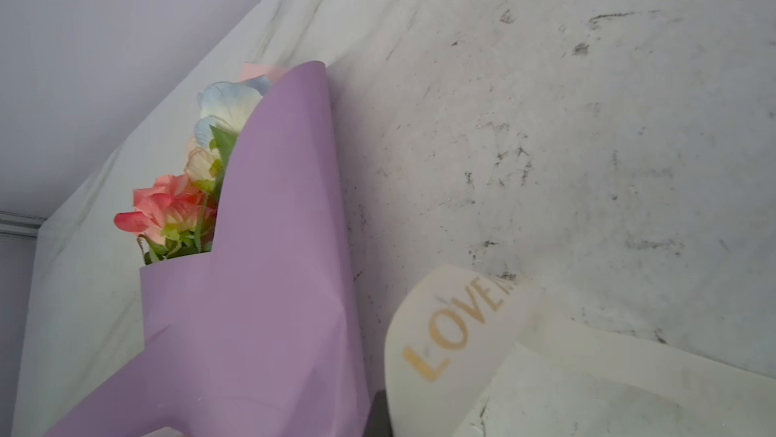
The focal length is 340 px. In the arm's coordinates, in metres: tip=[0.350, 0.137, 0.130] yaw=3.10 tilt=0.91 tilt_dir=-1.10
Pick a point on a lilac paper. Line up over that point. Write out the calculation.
Lilac paper: pixel (246, 371)
Going straight down, the gripper lands at: (498, 363)
Gap right in the image ≈ -0.175 m
Gap up in the image ≈ -0.010 m
Image right, in the arm's axes = (cos(yaw), sin(yaw)) = (cos(3.10), sin(3.10)) = (-0.999, 0.042)
Image up, in the arm's axes = (-sin(yaw), cos(yaw)) = (-0.042, -0.999)
Move = gap right * image right + gap up * image up = -0.175 * (-0.999, 0.042) + (-0.010) * (-0.042, -0.999) = (0.175, 0.003) m
Goal = tip + move = (0.350, 0.137) + (0.175, 0.003) = (0.525, 0.140) m
Distance to move = sqrt(0.175^2 + 0.003^2) = 0.175 m
Lined up before the move (within 0.02 m)? 0.175 >= 0.02, so no
